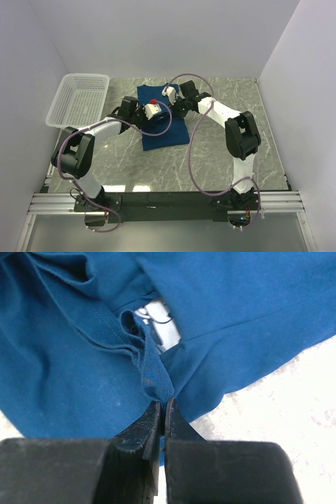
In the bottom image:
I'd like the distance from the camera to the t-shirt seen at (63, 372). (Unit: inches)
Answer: 7.3in
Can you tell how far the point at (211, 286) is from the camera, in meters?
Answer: 0.187m
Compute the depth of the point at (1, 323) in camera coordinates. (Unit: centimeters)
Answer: 17.1cm
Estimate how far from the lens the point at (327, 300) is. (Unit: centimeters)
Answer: 19.1cm
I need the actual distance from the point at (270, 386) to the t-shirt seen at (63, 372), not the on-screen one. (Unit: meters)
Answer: 0.206m
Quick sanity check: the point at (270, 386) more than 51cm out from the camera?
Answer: no
